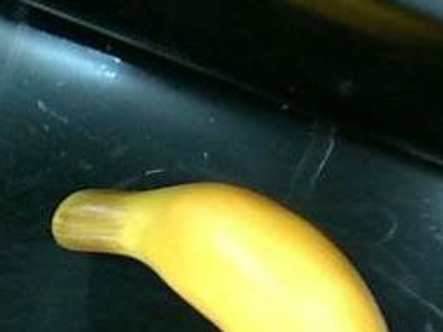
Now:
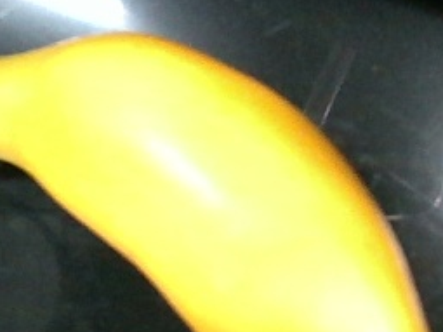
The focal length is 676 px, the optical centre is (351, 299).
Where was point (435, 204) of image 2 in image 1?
[397, 283]
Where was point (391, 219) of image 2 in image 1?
[368, 292]
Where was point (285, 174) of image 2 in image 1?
[304, 273]
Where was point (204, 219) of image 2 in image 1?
[255, 298]
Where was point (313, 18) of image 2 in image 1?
[321, 161]
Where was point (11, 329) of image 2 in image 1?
out of view
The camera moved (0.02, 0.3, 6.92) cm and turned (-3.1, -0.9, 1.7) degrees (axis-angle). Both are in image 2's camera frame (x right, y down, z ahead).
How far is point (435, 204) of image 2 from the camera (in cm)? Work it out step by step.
Same point in image 1: (397, 283)
Lens distortion: small
Corrected for the turn = (397, 283) rotated by (3.1, 0.9, -1.7) degrees = (407, 245)
Disparity in y = 245 − 204 = 41 px
Pixels from centre = 245 − 299 = -54 px
Depth = (focal length × move down − pixels from centre × move ahead) / disparity = (676 × 0.3 − (-54) × 6.92) / 41 = (202.8 − (-373.68)) / 41 = 576.48 / 41 = 14.1 cm
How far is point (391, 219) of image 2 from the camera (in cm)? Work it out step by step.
Same point in image 1: (368, 292)
Lens distortion: small
Corrected for the turn = (368, 292) rotated by (3.1, 0.9, -1.7) degrees = (378, 255)
Disparity in y = 255 − 219 = 36 px
Pixels from centre = 255 − 299 = -44 px
Depth = (focal length × move down − pixels from centre × move ahead) / disparity = (676 × 0.3 − (-44) × 6.92) / 36 = (202.8 − (-304.48)) / 36 = 507.28 / 36 = 14.1 cm
